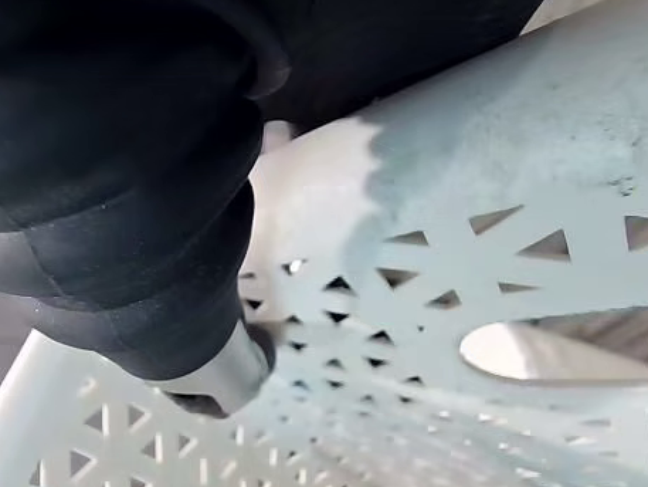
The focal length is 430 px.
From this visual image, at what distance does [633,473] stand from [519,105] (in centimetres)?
14.2

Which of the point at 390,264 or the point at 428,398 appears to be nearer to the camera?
the point at 390,264

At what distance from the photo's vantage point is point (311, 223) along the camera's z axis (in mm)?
93

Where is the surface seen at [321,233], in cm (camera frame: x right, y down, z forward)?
(-0.1, -0.2, 9.3)

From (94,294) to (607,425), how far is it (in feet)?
0.456

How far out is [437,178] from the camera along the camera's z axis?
7.8 cm

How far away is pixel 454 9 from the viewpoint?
6.9cm

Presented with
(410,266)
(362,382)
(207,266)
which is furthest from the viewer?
(362,382)

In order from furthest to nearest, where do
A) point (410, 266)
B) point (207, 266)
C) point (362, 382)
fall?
point (362, 382), point (410, 266), point (207, 266)

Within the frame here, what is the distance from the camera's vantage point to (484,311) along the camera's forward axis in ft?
0.323

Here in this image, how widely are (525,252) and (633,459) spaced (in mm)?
101

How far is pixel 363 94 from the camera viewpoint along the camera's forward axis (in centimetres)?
8.7

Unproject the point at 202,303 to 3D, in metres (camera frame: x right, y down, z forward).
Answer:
(-0.020, 0.010, 0.068)

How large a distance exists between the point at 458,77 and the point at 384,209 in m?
0.025

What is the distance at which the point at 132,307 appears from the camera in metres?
0.062

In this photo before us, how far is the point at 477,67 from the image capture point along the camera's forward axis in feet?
0.251

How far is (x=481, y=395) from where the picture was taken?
0.132 metres

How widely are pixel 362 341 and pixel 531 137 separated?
67mm

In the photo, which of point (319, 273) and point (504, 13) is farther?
point (319, 273)

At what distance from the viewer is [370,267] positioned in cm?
9.5

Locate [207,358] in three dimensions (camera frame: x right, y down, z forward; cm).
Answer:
(-2.3, 2.3, 8.3)

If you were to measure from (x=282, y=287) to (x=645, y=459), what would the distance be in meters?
0.122

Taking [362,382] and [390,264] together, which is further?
[362,382]
